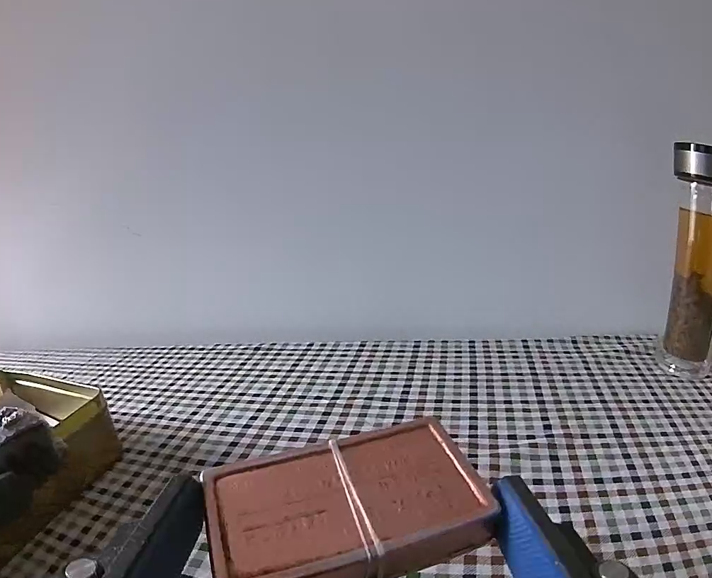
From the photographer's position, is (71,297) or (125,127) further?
(71,297)

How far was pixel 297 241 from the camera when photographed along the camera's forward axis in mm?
438

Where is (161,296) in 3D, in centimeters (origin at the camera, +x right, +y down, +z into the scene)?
(-23.0, 0.3, 48.0)

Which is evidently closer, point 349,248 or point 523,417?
point 523,417

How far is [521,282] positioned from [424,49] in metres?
0.247

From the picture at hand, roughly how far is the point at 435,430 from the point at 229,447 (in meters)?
0.205

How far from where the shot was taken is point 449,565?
0.554ft

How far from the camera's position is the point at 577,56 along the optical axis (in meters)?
0.343

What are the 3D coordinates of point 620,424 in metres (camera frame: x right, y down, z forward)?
(0.193, 0.090, 0.261)

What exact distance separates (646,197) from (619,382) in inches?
7.65

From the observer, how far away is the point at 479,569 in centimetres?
16.4

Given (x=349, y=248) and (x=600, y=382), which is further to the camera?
(x=349, y=248)

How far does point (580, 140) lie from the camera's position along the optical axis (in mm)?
366

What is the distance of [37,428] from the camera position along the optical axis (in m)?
0.128

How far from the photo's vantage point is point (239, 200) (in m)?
0.435

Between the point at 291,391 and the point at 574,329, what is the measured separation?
29.4cm

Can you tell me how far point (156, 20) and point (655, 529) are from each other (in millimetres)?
617

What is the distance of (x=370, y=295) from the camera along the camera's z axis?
44.1cm

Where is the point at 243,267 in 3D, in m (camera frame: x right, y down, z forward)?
(-0.119, -0.025, 0.454)

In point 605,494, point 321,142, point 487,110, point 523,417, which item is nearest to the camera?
point 605,494

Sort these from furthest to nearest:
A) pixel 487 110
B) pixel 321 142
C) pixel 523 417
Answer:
1. pixel 321 142
2. pixel 487 110
3. pixel 523 417

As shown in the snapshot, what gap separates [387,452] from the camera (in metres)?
0.110

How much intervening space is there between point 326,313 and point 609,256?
0.302m
